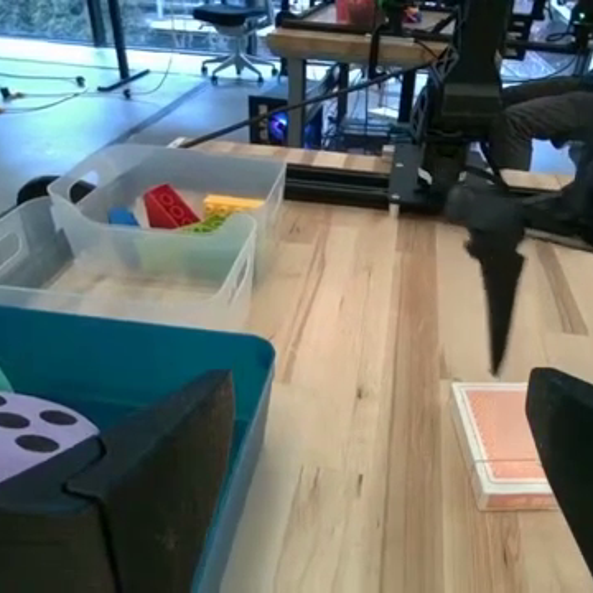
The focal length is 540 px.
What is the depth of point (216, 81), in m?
4.273
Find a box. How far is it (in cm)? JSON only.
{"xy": [511, 486], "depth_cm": 30.7}
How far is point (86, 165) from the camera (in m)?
0.530
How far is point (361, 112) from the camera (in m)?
2.965
